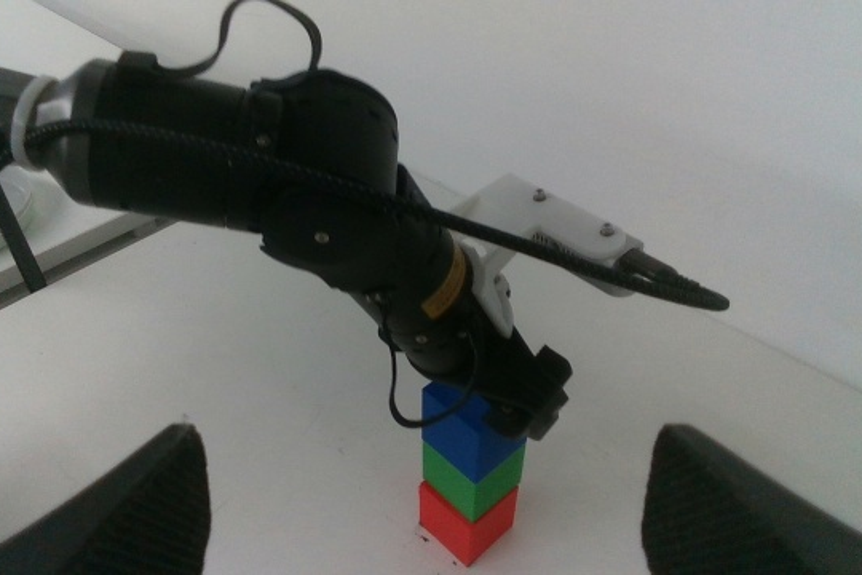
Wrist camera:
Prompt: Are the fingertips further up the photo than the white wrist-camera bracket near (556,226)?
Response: no

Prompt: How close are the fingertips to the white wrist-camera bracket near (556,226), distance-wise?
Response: 10.7 inches

